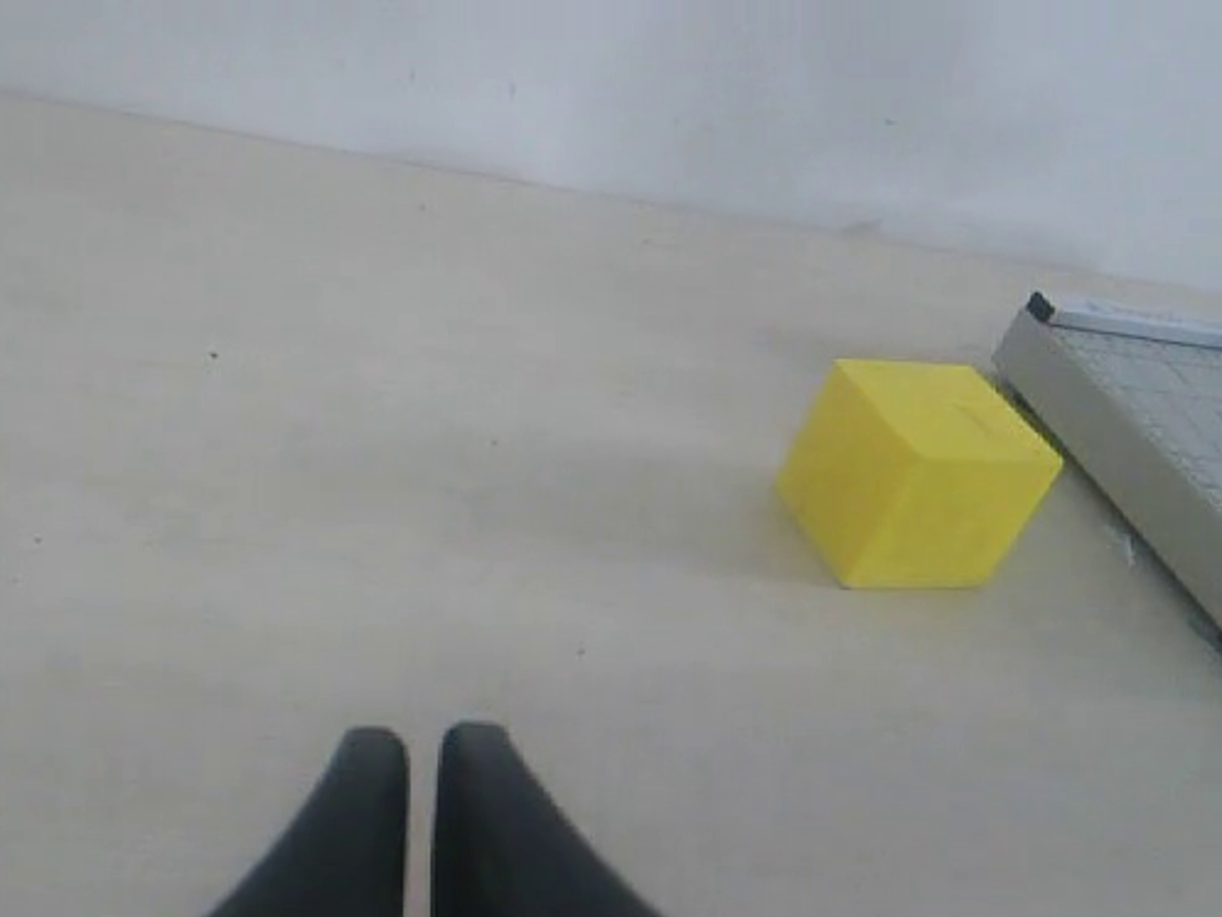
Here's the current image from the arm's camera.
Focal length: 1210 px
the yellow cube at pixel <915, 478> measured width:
0.083 m
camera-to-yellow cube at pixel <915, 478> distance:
0.412 m
